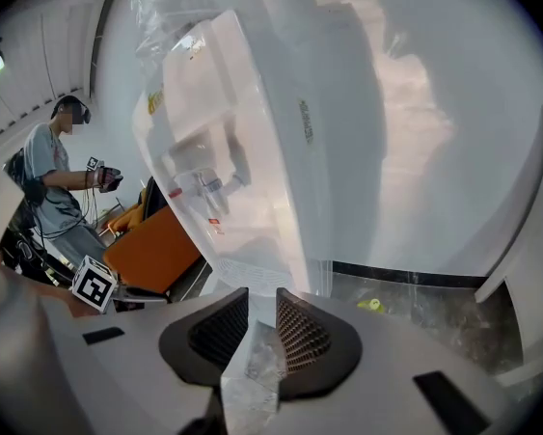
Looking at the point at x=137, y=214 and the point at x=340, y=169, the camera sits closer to the point at x=340, y=169.
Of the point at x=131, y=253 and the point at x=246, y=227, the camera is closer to the point at x=246, y=227.
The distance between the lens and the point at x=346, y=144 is thirty-seven centimetres.
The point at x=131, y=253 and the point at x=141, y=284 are nineteen centimetres apart.
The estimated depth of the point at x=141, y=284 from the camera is sixty centimetres.
